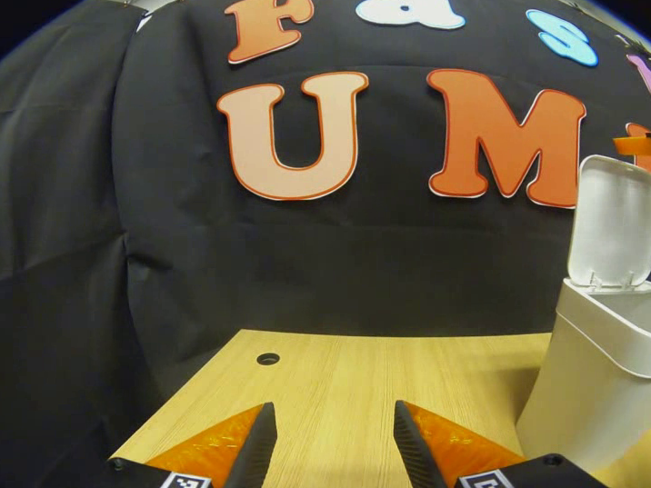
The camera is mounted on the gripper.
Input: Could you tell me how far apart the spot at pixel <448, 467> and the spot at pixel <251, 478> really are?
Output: 0.075 m
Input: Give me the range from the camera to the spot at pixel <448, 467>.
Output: 0.066 m
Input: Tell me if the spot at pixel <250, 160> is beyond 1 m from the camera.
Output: no
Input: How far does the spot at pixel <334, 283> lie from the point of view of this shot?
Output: 0.667 m
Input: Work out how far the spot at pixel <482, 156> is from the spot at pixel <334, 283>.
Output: 0.460 m
